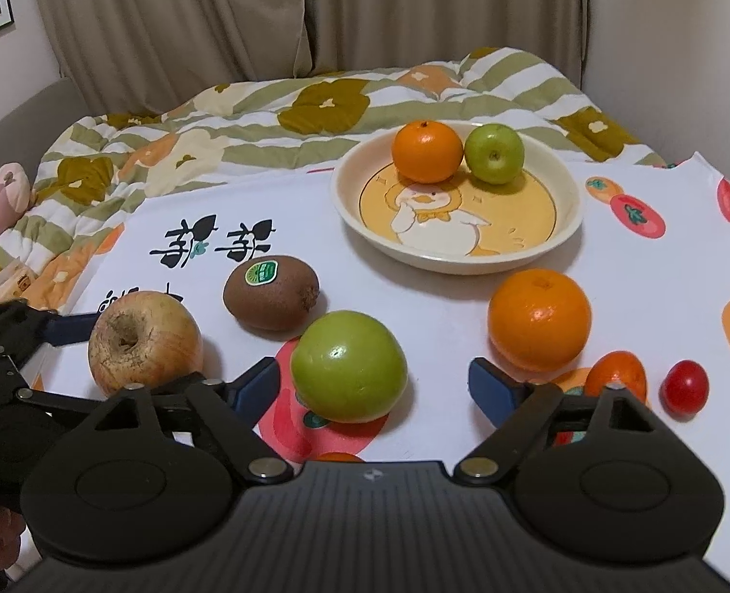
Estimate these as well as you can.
1. Along the optical axis, what's the offset from the spot at (516,176) to the spot at (356,21), in millimeters?
about 720 millimeters
2. Checking: how far is the spot at (387,341) from my camera right now, in millimeters?
about 167 millimeters
3. State how much farther from the camera the spot at (213,167) is than the spot at (647,370). (in millimeters)
about 580 millimeters
4. Give me the range from the camera to the spot at (99,136). (in millimeters)
about 937 millimeters
5. Is the spot at (158,344) out past 100 millimeters from the camera?
yes
6. How far is the spot at (387,341) to the spot at (647,370), in millimeters?
about 168 millimeters
